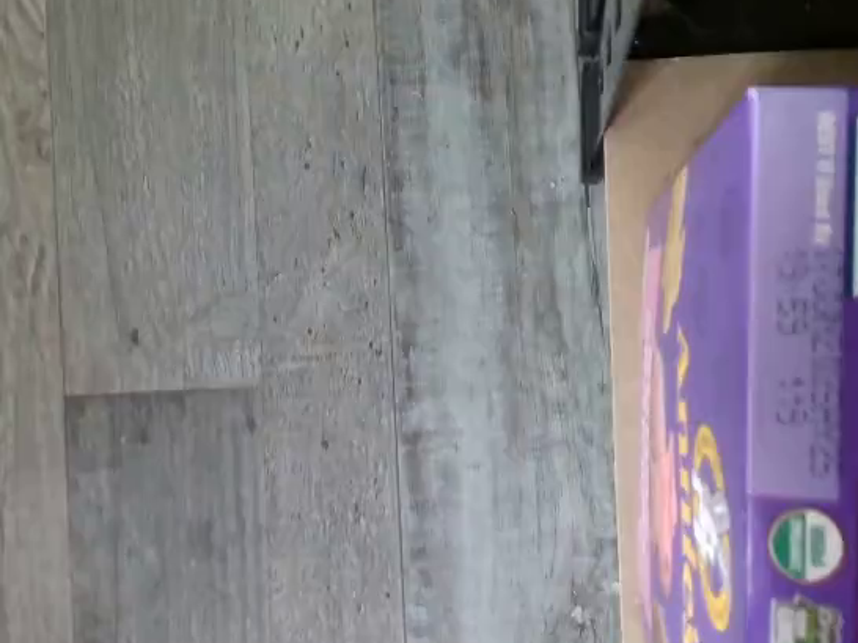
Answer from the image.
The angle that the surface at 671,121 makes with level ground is 3 degrees.
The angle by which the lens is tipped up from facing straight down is 6 degrees.
